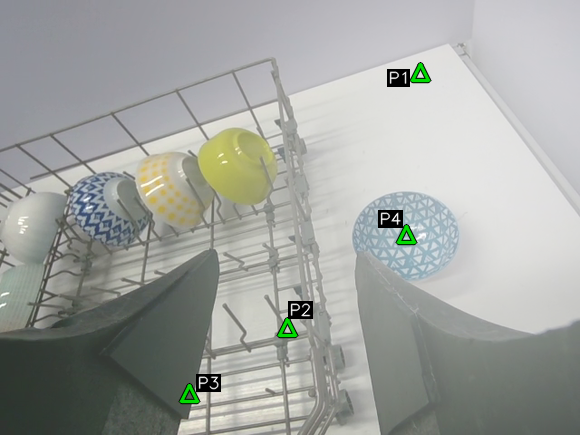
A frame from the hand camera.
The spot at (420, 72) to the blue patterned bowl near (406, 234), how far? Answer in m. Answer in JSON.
{"estimate_m": 0.34}
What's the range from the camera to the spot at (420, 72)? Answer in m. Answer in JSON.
{"estimate_m": 0.63}
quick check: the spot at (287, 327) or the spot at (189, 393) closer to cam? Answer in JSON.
{"estimate": "spot at (189, 393)"}
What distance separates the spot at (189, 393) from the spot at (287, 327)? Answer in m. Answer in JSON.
{"estimate_m": 0.33}
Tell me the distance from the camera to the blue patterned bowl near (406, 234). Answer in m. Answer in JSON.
{"estimate_m": 0.45}
